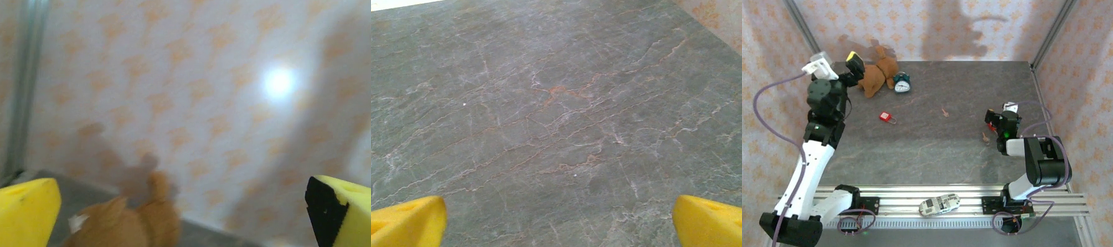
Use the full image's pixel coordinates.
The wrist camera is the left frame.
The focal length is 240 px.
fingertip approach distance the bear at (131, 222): 22 cm
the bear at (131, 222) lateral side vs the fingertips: Left
